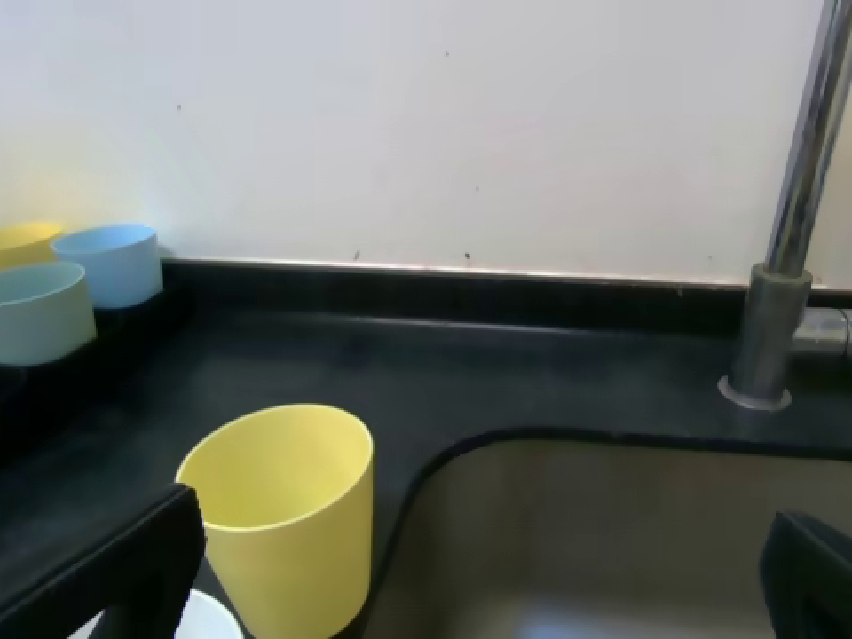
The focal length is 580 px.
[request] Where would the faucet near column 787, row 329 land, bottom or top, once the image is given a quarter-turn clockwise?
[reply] bottom
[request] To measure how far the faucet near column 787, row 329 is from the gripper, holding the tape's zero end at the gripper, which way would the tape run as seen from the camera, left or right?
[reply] right
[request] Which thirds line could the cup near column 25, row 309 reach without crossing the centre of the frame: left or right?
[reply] left
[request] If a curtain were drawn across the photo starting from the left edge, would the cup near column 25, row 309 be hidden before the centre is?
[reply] yes
